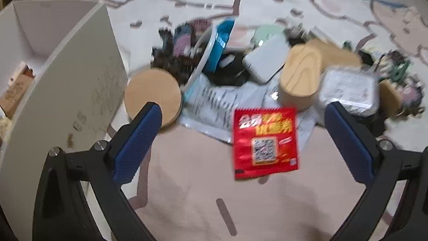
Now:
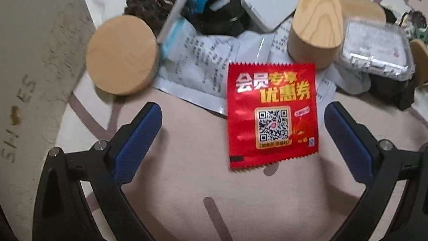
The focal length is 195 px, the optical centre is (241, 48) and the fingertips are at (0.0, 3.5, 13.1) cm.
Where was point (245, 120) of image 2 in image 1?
[245, 146]
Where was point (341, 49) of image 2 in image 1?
[317, 95]
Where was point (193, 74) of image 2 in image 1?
[208, 115]
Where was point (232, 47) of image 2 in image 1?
[237, 96]
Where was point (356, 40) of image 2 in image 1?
[332, 86]
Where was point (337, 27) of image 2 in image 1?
[314, 78]
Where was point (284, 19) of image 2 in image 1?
[276, 71]
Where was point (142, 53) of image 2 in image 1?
[169, 98]
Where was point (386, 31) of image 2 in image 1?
[360, 75]
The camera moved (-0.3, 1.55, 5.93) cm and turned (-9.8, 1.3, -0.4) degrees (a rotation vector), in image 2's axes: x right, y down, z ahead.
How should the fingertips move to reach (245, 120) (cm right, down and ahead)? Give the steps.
Match in image 1: (245, 146)
Lens distortion: too large to triangulate
Depth: about 11.1 cm
Right of the camera: about 0.3 cm
Down from the camera: about 4.3 cm
From the fingertips = (right, down, depth) - fingertips = (0.3, 4.3, 11.1) - (0.0, 3.5, 13.1) = (0.3, 0.8, -2.0) cm
Is that point where the fingertips would close? yes
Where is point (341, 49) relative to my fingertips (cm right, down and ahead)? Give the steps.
Match in image 1: (317, 95)
Lens distortion: too large to triangulate
Depth: about 14.6 cm
Right of the camera: about 8.3 cm
Down from the camera: about 0.1 cm
From the fingertips = (right, down, depth) - fingertips = (8.3, 0.1, 14.6) - (0.0, 3.5, 13.1) = (8.3, -3.4, 1.5) cm
Is that point where the fingertips would close? no
